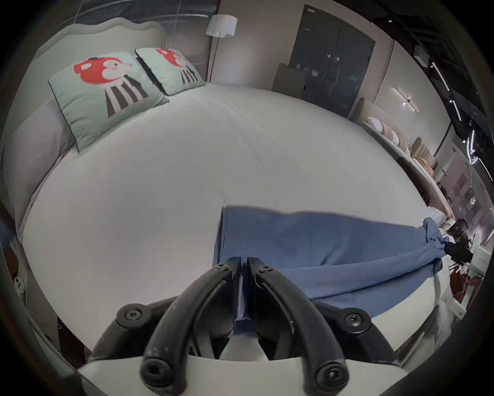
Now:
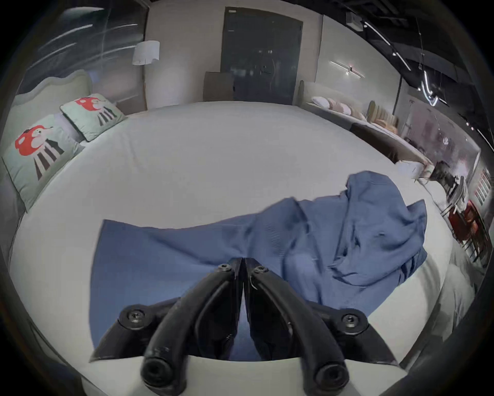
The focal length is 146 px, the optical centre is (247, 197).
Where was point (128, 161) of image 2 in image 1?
[278, 144]
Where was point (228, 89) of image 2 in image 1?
[299, 87]
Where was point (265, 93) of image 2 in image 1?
[326, 99]
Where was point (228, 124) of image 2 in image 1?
[336, 138]
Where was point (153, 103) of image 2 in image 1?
[218, 77]
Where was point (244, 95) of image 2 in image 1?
[305, 95]
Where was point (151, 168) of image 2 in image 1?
[317, 167]
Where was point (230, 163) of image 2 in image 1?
[365, 185]
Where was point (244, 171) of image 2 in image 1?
[374, 195]
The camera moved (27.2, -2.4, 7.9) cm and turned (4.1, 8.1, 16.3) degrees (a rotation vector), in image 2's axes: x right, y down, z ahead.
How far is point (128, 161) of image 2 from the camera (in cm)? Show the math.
Match in image 1: (278, 144)
Lens distortion: too large to triangulate
Depth: about 26.1 cm
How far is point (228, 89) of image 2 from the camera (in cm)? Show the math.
Match in image 1: (299, 87)
Lens distortion: too large to triangulate
Depth: about 146.6 cm
